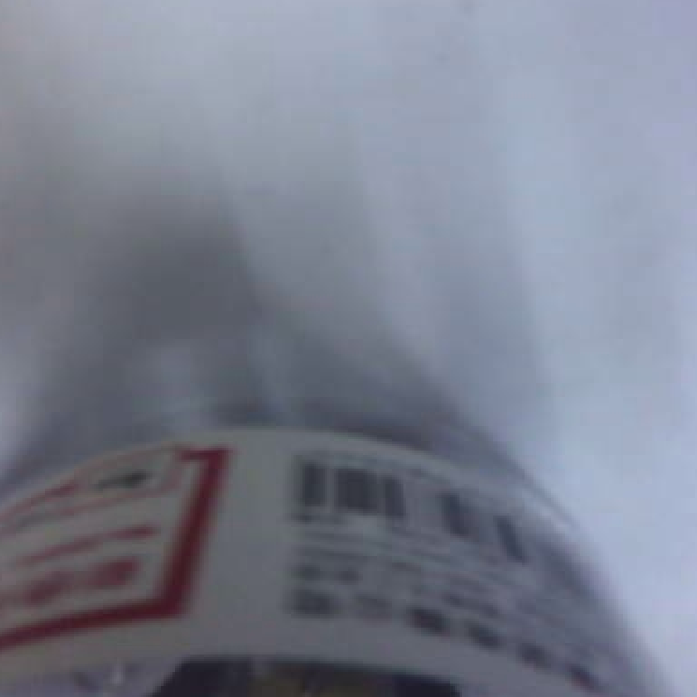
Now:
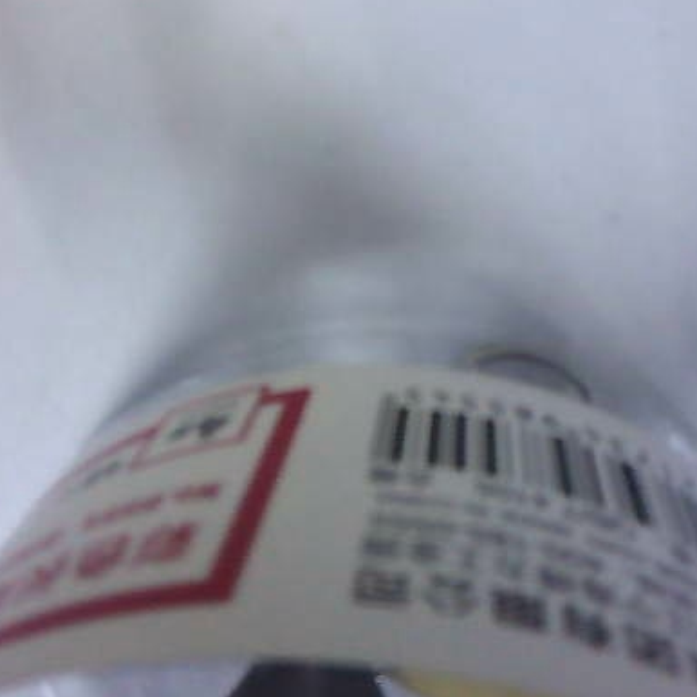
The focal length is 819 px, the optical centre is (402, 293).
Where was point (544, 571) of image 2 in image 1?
moved
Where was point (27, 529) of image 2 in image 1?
moved
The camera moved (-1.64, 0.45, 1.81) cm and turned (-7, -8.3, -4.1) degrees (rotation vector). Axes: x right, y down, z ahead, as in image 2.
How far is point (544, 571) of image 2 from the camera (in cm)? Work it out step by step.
In image 1: it moved, so can't triangulate
Depth by eye ~ 5.1 cm
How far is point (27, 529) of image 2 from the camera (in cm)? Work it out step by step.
In image 1: it moved, so can't triangulate
Depth by eye ~ 6.9 cm
